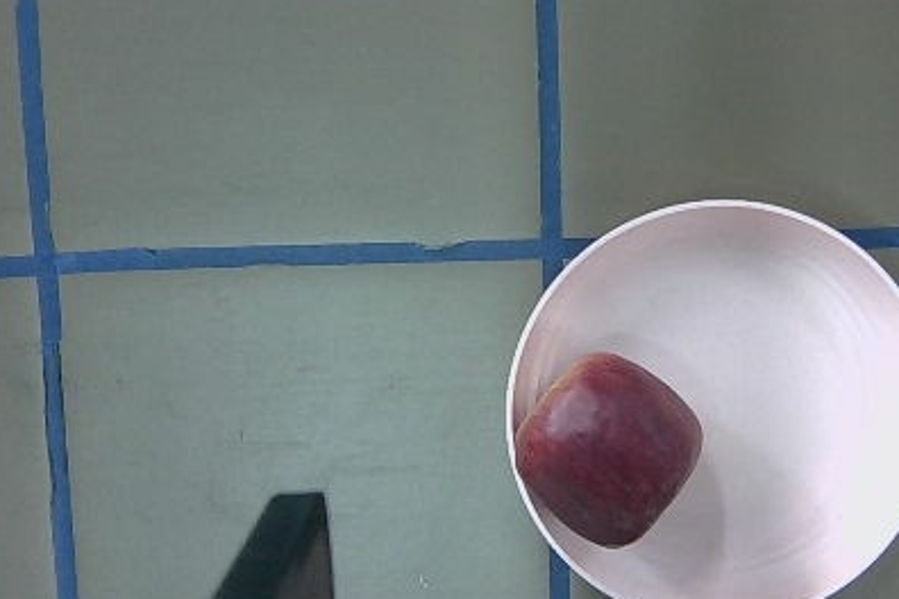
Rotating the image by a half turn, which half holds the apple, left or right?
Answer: left
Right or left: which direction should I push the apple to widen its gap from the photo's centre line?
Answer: right
